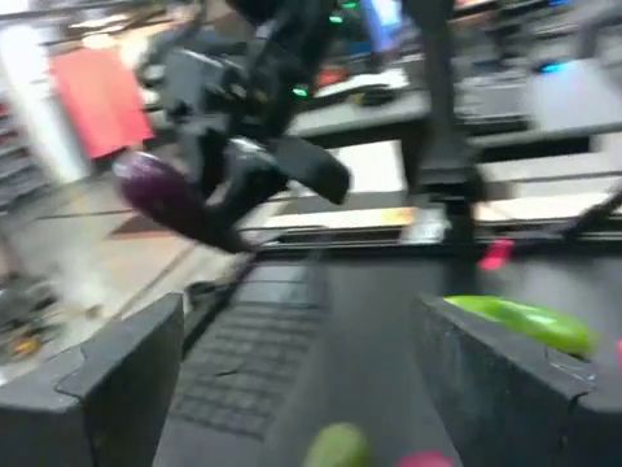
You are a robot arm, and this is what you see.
The alignment correction needed for the green cucumber at column 546, row 324 in the gripper frame is 29.2 cm right and 18.2 cm down.
The approach depth from the fingertips to the green cucumber at column 546, row 324 is about 28.7 cm.
